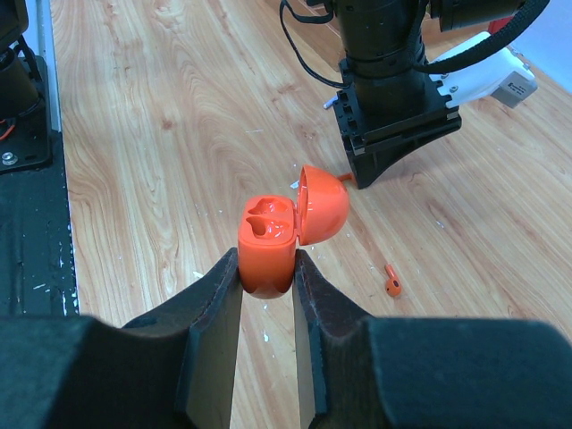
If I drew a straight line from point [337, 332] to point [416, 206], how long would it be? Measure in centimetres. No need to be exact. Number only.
34
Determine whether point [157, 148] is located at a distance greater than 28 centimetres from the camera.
yes
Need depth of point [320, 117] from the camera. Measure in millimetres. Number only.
449
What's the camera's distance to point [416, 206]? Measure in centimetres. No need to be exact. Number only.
38
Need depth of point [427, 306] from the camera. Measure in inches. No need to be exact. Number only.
12
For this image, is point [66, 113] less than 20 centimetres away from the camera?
no
